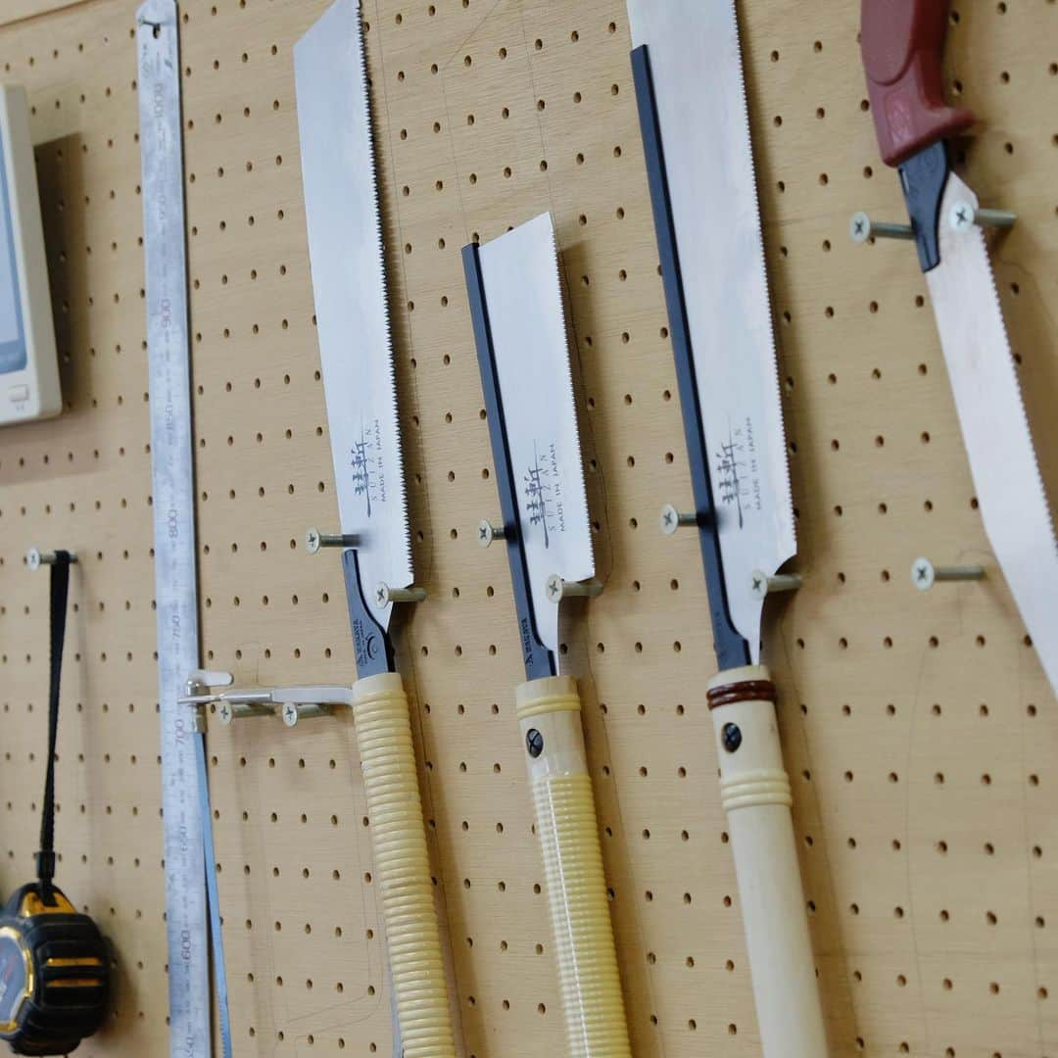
Q1. How far away does point (659, 447) sit from the point where this was shot? Tell me briefly.
A1. It's roughly 111.2cm from the lens.

Q2. Compute the norm of the vector from the saw teeth seen at (385, 294) to the metal peg seen at (941, 573). Tell me briefly.
A2. Roughly 33.3cm.

Q3. please estimate depth for point (808, 905)
Tell me briefly.
A3. Close to 106.1cm.

Q4. Please compute the straight-line distance between the black lanyard cord seen at (53, 726) and the saw blade seen at (538, 409). Tell me briefly.
A4. I'd say 33.9cm.

Q5. Is the metal peg seen at (941, 573) at a shallower depth than the black lanyard cord? Reply YES or NO.
A5. YES

Q6. How far is point (621, 364) from point (808, 905)? Tell me briefly.
A6. Looks like 25.8cm.

